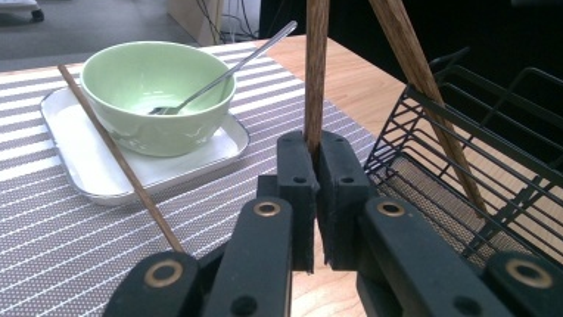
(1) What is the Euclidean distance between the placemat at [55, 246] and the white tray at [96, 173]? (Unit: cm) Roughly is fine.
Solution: 6 cm
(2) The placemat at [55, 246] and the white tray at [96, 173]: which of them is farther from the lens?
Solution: the white tray
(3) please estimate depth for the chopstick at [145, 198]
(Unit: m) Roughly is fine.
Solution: 0.22 m
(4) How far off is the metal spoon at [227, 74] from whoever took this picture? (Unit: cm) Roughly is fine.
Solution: 29 cm
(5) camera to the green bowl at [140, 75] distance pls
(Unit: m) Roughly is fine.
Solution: 0.31 m
